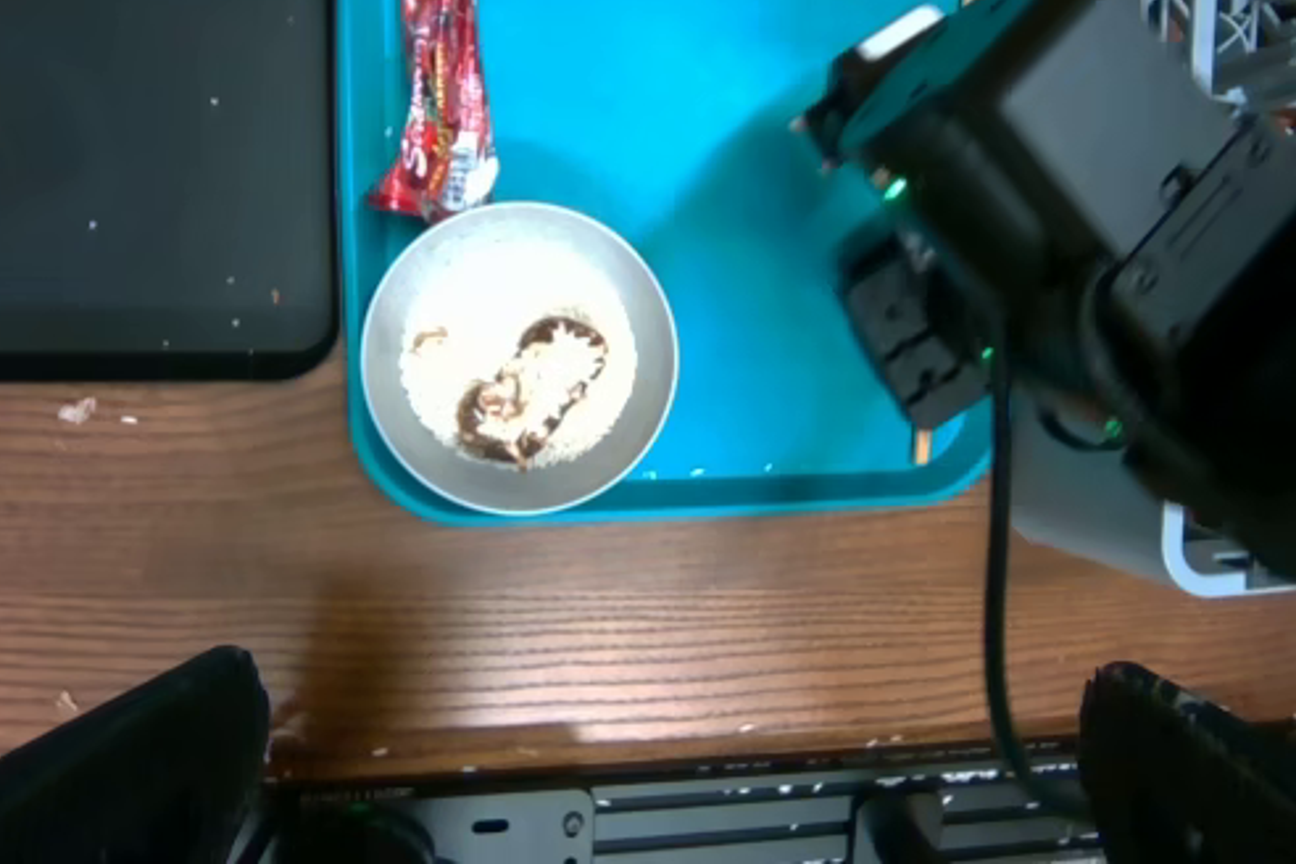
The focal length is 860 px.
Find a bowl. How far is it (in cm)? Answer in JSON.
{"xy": [459, 254], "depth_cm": 34.1}
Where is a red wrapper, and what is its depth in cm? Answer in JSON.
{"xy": [443, 175], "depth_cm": 31.8}
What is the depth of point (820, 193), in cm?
39.4
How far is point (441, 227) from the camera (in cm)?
31.7
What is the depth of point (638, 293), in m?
0.35
